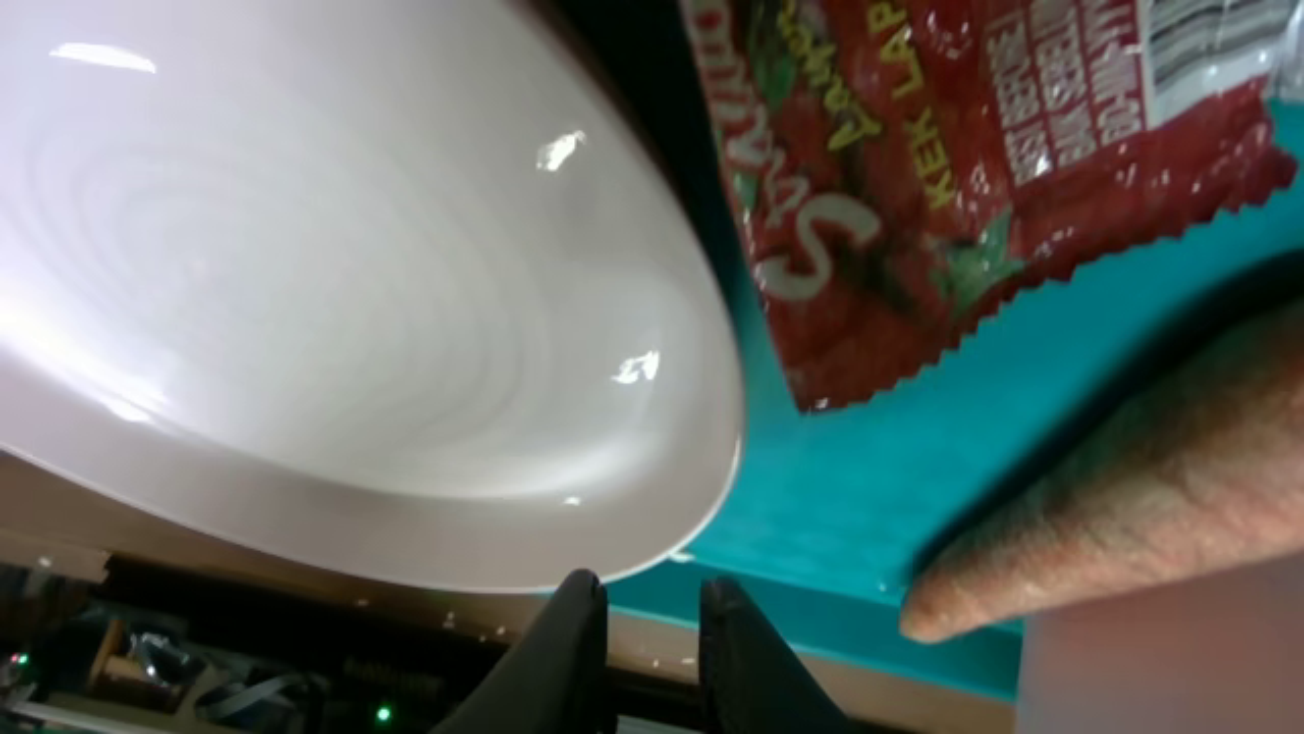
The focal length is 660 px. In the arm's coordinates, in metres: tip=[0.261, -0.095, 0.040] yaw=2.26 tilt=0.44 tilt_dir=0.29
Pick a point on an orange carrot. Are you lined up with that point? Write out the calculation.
Orange carrot: pixel (1170, 502)
Spot straight below the gripper: (680, 442)
Error right in the picture ≈ 0.070 m
Error up in the picture ≈ 0.014 m, ignoring height (the point only appears below the landing spot because of the viewpoint)
Picture right, in the arm's axes = (cos(yaw), sin(yaw)) = (cos(2.26), sin(2.26)) = (-0.636, 0.772)
Picture up, in the arm's axes = (-sin(yaw), cos(yaw)) = (-0.772, -0.636)
Move = error right · picture right + error up · picture up = 0.070 · (-0.636, 0.772) + 0.014 · (-0.772, -0.636) = (-0.055, 0.045) m
Target = tip + move = (0.261, -0.095) + (-0.055, 0.045) = (0.206, -0.050) m
Length of the move = √((-0.055)² + 0.045²) = 0.071 m
Lined up (within 0.02 m)? 0.071 ≥ 0.02, so no
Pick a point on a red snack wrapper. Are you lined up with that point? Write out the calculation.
Red snack wrapper: pixel (970, 141)
Spot straight below the gripper: (680, 442)
Error right in the picture ≈ 0.028 m
Error up in the picture ≈ 0.058 m
Picture right, in the arm's axes = (cos(yaw), sin(yaw)) = (cos(2.26), sin(2.26)) = (-0.636, 0.772)
Picture up, in the arm's axes = (-sin(yaw), cos(yaw)) = (-0.772, -0.636)
Move = error right · picture right + error up · picture up = 0.028 · (-0.636, 0.772) + 0.058 · (-0.772, -0.636) = (-0.063, -0.015) m
Target = tip + move = (0.261, -0.095) + (-0.063, -0.015) = (0.198, -0.110) m
Length of the move = √((-0.063)² + (-0.015)²) = 0.065 m
Lined up (within 0.02 m)? 0.065 ≥ 0.02, so no
